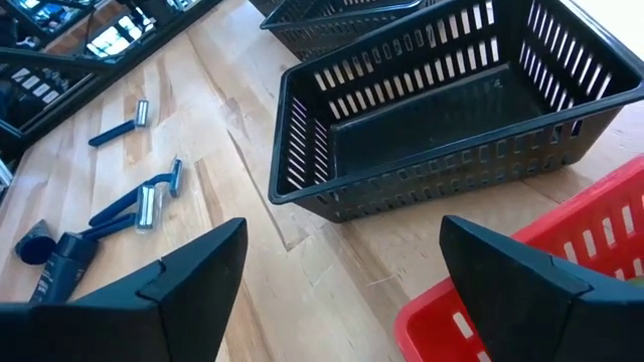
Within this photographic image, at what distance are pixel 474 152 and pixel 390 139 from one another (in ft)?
0.28

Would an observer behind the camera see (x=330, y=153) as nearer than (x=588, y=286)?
No

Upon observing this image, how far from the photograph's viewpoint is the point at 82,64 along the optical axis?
586 mm

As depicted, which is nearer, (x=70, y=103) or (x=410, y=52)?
(x=410, y=52)

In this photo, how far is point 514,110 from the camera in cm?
19.0

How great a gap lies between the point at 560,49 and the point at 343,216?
13.7 cm

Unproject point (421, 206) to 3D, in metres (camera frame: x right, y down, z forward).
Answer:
(0.057, 0.015, 0.184)

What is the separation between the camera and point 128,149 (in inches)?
16.11

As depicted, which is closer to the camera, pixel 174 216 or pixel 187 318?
pixel 187 318

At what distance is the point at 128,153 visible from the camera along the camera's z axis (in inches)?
15.79

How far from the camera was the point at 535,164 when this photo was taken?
0.15m

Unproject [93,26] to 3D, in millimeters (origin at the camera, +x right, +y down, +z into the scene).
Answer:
(-971, -656, 1388)

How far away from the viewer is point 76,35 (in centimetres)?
138.5

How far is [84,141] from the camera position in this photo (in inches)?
19.80

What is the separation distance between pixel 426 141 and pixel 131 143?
1.222ft

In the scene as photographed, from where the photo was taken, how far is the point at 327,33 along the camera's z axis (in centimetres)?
26.6

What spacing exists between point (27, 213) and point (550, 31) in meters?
0.59
